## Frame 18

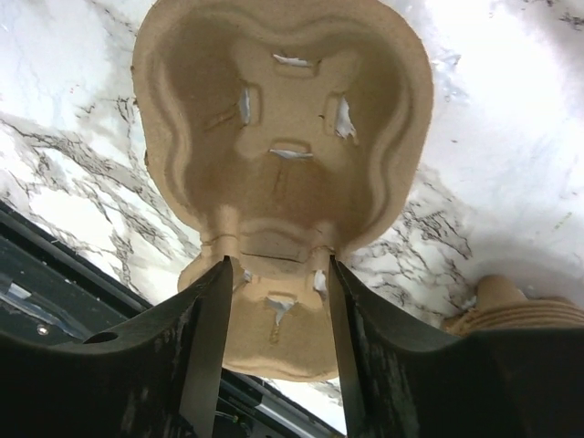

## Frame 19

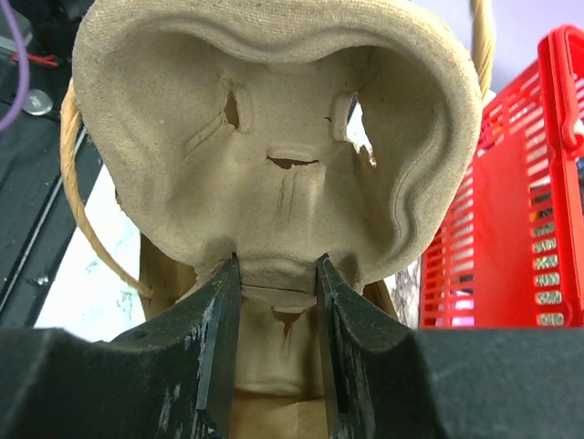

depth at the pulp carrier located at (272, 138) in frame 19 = 147mm.
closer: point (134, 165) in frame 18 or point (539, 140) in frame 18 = Point (539, 140) in frame 18.
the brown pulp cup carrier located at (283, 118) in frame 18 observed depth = 166mm.
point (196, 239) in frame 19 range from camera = 135mm.
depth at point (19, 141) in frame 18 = 202mm.
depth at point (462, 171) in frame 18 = 175mm.
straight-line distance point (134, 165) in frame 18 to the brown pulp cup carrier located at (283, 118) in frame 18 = 94mm.
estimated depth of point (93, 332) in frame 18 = 313mm.
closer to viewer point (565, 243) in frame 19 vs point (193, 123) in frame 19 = Point (193, 123) in frame 19.
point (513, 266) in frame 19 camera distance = 346mm.
